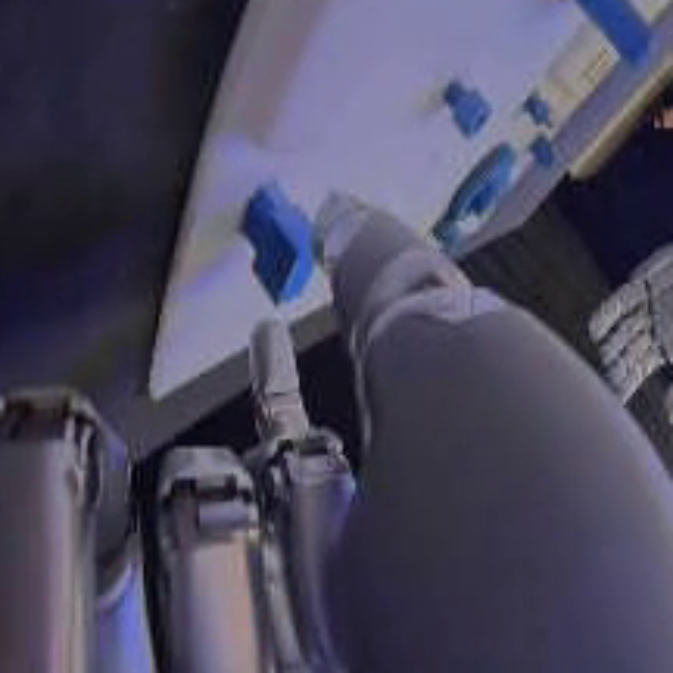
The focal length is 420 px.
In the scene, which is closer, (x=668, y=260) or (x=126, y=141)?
(x=126, y=141)

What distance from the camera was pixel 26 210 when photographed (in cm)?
8.4

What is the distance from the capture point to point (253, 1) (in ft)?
0.288

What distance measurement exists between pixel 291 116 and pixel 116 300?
7.5 cm

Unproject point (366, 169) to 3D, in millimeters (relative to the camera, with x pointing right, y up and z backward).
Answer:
(11, 54, -168)

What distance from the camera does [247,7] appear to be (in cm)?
9.0

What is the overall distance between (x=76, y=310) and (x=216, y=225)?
0.159ft

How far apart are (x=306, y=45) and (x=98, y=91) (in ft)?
0.148

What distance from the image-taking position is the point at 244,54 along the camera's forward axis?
3.72 inches

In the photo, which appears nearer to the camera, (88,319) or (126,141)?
(126,141)

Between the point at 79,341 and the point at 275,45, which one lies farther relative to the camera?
the point at 79,341

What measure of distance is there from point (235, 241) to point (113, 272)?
1.67 inches

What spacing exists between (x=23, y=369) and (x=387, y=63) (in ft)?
0.423

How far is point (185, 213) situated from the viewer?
4.86 inches

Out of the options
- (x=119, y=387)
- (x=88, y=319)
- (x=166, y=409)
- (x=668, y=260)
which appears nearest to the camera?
(x=88, y=319)

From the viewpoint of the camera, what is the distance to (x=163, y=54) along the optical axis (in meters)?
0.085

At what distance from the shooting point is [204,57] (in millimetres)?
94

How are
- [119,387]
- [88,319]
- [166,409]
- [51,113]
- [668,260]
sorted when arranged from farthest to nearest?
[668,260], [166,409], [119,387], [88,319], [51,113]

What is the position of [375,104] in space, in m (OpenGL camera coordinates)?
(0.011, 0.056, -0.122)

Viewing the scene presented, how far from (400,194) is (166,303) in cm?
12.8

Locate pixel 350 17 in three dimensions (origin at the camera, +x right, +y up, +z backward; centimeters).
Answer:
(0.2, 5.7, -8.6)

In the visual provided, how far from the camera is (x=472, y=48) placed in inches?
5.21

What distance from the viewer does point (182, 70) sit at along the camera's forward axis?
3.62 inches
